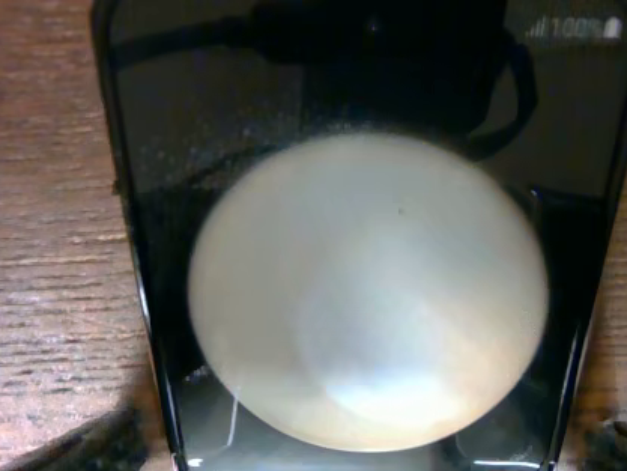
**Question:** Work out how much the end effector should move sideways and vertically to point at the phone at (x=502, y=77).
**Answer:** 0.7 inches right; 2.6 inches up

